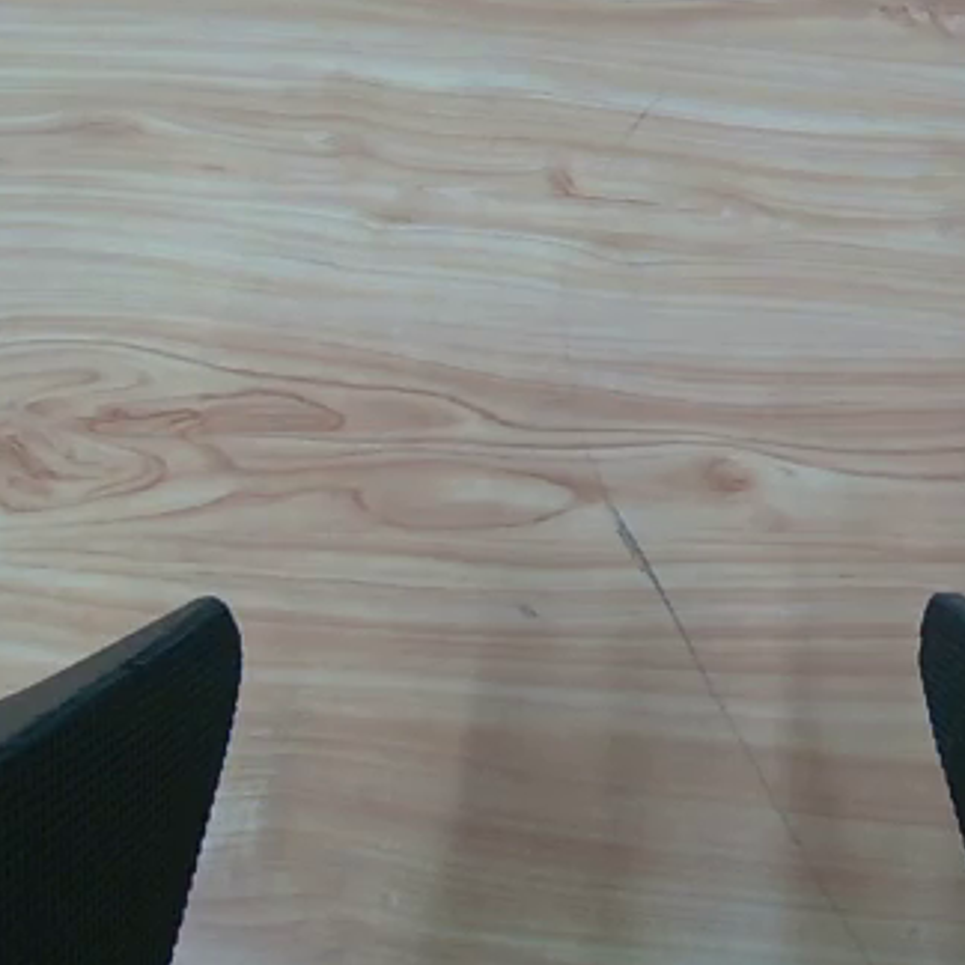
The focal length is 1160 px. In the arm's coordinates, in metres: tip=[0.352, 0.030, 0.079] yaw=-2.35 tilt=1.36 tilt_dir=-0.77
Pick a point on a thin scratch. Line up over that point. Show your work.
Thin scratch: at (749, 755)
Where the gripper would land: (588, 774)
Error right in the picture ≈ 0.030 m
Error up in the picture ≈ 0.004 m
Picture right, in the arm's axes = (cos(yaw), sin(yaw)) = (cos(-2.35), sin(-2.35)) = (-0.703, -0.711)
Picture up, in the arm's axes = (-sin(yaw), cos(yaw)) = (0.711, -0.703)
Move = error right × picture right + error up × picture up = 0.030 × (-0.703, -0.711) + 0.004 × (0.711, -0.703) = (-0.018, -0.024) m
Goal = tip + move = (0.352, 0.030) + (-0.018, -0.024) = (0.334, 0.006) m
Distance to move = √((-0.018)² + (-0.024)²) = 0.030 m
Lined up already (within 0.02 m)? 0.030 ≥ 0.02, so no
